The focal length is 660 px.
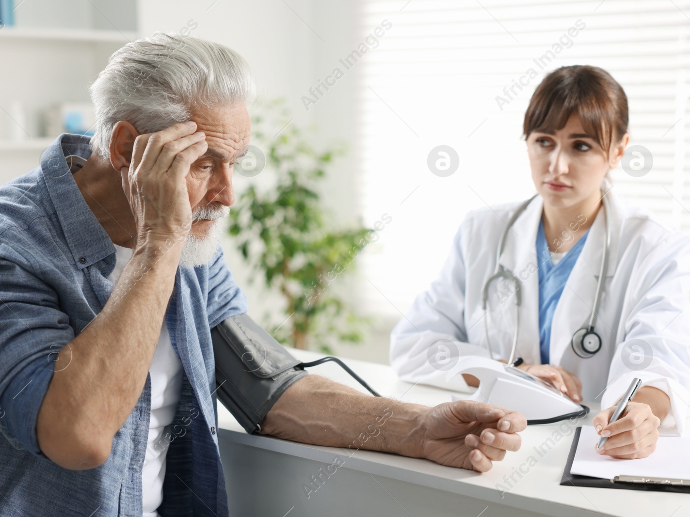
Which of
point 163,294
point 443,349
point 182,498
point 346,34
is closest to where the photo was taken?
point 163,294

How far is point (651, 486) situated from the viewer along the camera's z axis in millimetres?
979

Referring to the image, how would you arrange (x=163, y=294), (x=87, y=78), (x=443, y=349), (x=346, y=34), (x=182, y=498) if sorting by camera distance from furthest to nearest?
(x=346, y=34), (x=87, y=78), (x=443, y=349), (x=182, y=498), (x=163, y=294)

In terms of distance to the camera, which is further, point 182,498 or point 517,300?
point 517,300

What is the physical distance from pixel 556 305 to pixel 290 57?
7.38ft

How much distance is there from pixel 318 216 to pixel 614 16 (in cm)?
151

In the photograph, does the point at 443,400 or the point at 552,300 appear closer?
the point at 443,400

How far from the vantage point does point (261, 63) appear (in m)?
3.32

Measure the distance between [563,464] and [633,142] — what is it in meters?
1.93

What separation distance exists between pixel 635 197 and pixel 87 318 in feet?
7.62

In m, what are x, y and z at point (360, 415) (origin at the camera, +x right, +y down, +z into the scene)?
(0.03, 0.29, 1.20)

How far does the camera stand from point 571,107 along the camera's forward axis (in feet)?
5.48

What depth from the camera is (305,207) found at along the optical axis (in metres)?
3.08

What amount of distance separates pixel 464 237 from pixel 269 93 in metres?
1.80

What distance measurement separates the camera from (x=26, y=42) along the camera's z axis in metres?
2.55

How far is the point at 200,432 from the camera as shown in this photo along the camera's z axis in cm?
124

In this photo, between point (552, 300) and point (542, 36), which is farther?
point (542, 36)

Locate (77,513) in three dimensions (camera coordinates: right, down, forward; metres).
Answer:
(-0.41, 0.39, 1.01)

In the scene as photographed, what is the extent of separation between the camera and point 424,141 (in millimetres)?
3151

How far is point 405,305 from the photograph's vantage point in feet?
10.7

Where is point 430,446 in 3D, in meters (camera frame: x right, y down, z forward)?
(0.14, 0.32, 1.10)

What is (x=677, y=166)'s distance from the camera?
8.47 feet

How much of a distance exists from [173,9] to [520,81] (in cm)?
154
